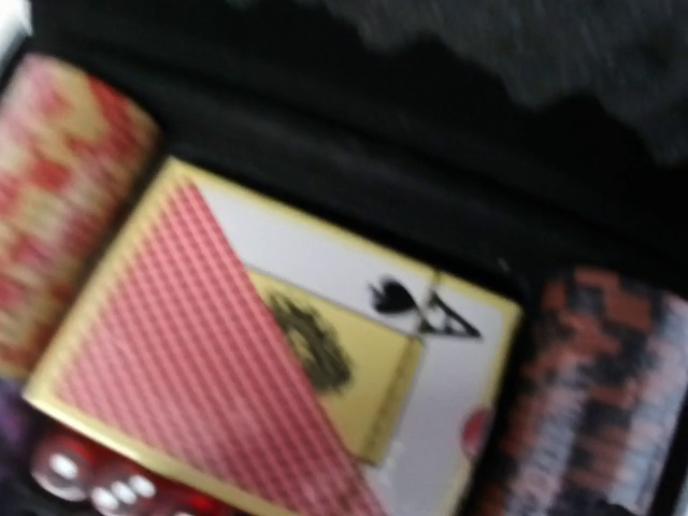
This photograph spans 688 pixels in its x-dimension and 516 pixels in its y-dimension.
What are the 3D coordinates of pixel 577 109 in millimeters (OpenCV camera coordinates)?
(50, -31, 108)

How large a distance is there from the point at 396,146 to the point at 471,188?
0.019 meters

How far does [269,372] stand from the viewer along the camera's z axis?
4.46 inches

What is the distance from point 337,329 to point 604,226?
0.208 feet

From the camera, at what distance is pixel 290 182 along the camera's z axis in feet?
0.403

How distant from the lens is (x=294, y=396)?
112 mm

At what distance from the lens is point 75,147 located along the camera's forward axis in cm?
10.9

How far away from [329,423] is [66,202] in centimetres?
7.3

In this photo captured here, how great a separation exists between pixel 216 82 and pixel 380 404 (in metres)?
0.078

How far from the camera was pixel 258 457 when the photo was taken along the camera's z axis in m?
0.108

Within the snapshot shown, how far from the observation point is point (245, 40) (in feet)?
0.367

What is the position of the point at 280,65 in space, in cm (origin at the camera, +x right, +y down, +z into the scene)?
(-1.3, -4.1, 11.3)

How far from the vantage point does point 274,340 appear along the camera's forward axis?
11.5 cm

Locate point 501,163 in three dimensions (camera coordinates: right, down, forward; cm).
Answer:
(3.5, -2.0, 11.4)

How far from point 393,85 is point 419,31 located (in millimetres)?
12

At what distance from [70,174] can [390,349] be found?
0.078m

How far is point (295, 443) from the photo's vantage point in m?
0.110

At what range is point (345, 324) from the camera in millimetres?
117
